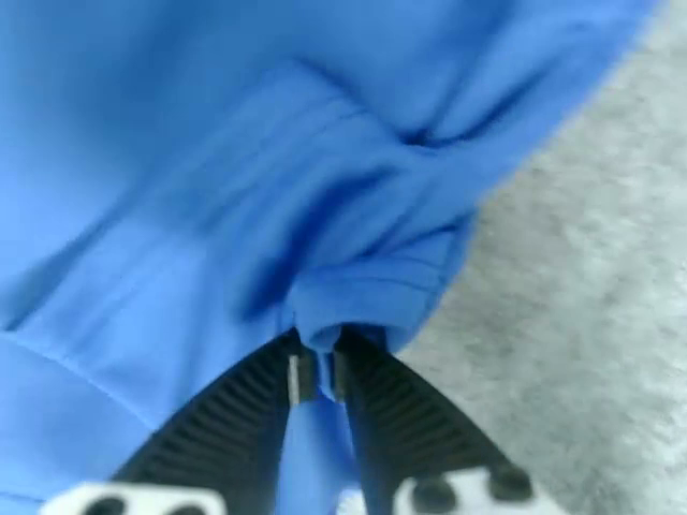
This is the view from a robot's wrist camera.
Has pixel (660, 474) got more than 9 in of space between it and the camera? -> no
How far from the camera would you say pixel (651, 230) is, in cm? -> 13.1 cm
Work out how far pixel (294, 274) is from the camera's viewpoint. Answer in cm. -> 12.2 cm
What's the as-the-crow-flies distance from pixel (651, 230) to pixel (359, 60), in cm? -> 9.0 cm
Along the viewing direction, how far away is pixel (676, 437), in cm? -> 16.3 cm
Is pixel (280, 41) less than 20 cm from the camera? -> yes
